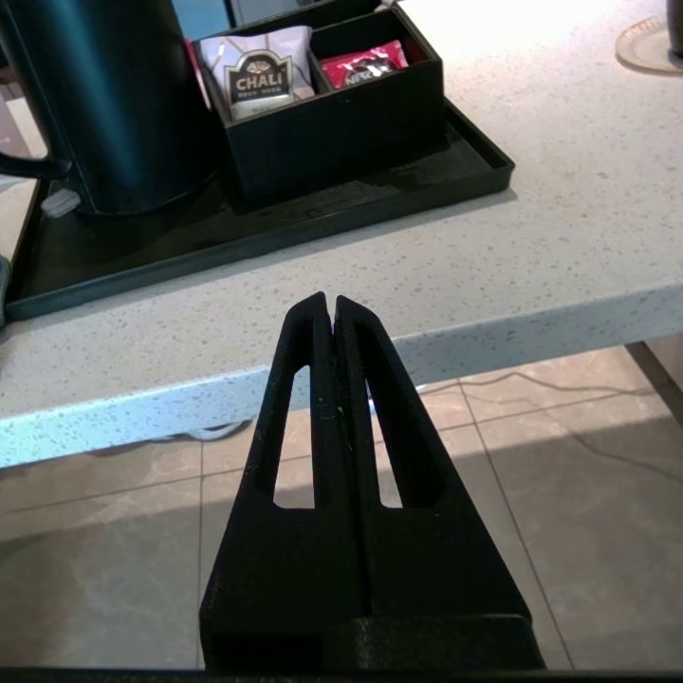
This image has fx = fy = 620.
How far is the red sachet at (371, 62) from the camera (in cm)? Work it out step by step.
Physical span ~ 6.4 cm
Opposite edges: (327, 75), (403, 53)
Span in the image = sqrt((403 - 327)**2 + (75 - 53)**2) = 79 px
Distance = focal length * physical span / span in the image = 620 * 6.4 / 79 = 50.2 cm
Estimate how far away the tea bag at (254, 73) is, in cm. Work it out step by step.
Physical span ~ 7.4 cm
Opposite edges: (215, 79), (307, 67)
Span in the image = sqrt((307 - 215)**2 + (79 - 67)**2) = 93 px
Distance = focal length * physical span / span in the image = 620 * 7.4 / 93 = 49.3 cm
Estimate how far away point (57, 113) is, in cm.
46.2
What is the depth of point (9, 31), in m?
0.428
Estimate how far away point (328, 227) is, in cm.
43.1
